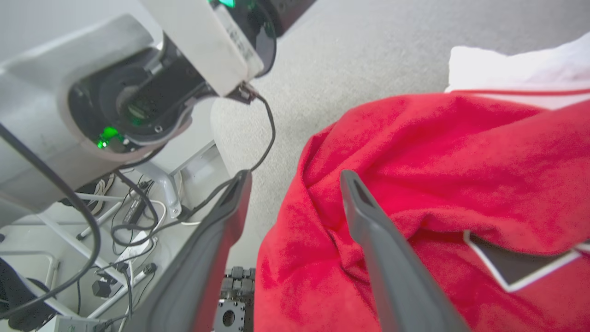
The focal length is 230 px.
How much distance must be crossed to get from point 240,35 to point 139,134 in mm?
83

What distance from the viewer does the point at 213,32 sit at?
3.74 inches

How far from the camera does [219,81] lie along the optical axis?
0.372 feet

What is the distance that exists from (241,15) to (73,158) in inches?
4.58

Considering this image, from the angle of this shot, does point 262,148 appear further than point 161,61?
Yes

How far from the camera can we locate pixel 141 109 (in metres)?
0.123

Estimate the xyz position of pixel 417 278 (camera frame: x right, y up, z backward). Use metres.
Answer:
(0.034, -0.032, -0.061)

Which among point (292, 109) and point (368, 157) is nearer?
point (368, 157)

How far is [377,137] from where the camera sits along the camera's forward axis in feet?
0.565

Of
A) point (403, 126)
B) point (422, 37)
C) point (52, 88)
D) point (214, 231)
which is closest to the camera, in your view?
point (214, 231)

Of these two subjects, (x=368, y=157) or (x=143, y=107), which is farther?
(x=368, y=157)

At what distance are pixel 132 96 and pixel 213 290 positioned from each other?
0.356 ft

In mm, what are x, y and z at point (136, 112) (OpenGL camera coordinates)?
(-87, 28, -123)

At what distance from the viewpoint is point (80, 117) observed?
110mm

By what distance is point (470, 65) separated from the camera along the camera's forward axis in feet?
0.604

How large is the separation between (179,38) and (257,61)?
38mm

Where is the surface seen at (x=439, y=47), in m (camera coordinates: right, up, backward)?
(0.143, 0.114, -0.215)

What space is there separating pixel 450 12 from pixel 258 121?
25.1cm

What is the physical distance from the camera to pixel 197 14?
89mm

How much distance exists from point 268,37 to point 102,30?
8.4 centimetres

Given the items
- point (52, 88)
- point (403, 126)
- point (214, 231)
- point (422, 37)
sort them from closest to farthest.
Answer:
point (214, 231) → point (52, 88) → point (403, 126) → point (422, 37)

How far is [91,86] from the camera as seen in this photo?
11.0 cm

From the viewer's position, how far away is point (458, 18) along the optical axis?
0.743ft
